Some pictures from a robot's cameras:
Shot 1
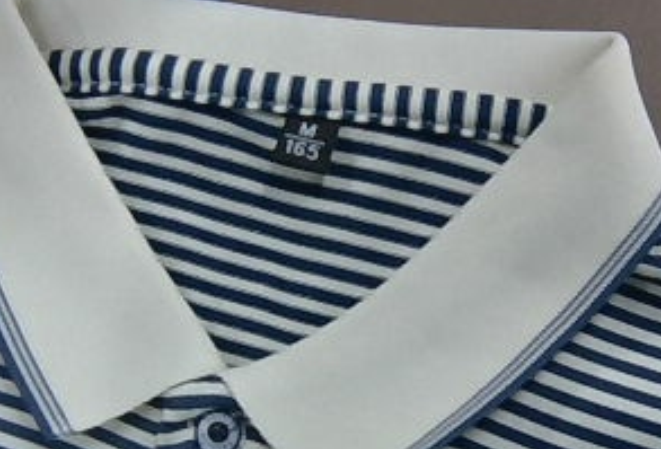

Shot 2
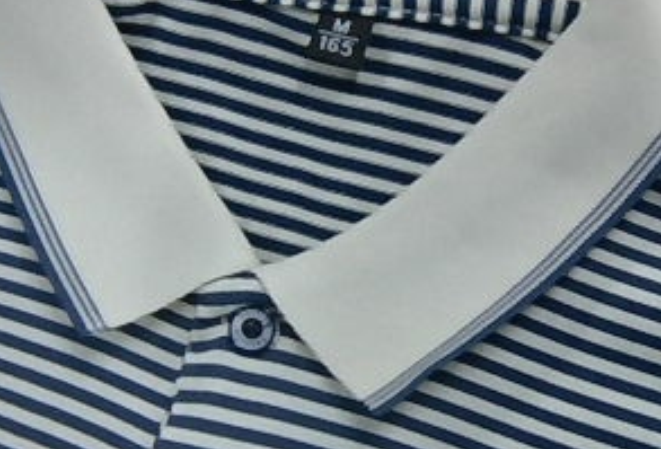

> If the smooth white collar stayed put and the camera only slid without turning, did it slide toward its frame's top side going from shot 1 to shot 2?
No.
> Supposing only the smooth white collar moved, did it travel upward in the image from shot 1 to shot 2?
Yes.
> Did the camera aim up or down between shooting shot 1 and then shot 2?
Down.
